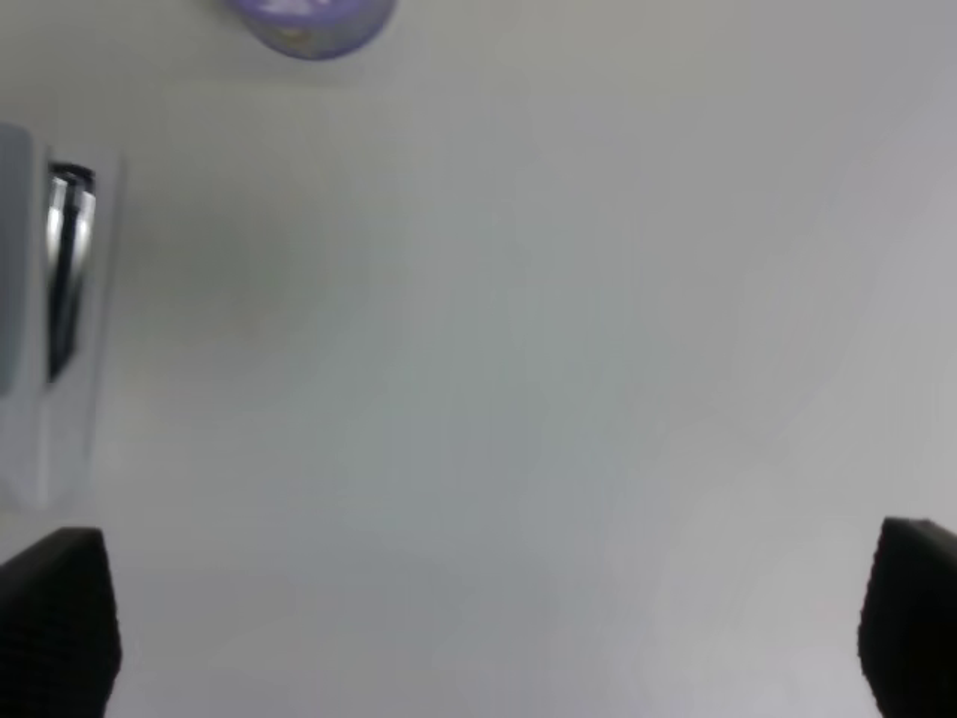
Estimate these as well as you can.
[request] Along the approach axis only, how far from the fingertips to the stapler?
[reply] 19 cm
[request] How far left or right of the fingertips is the stapler?
[reply] left: 14 cm
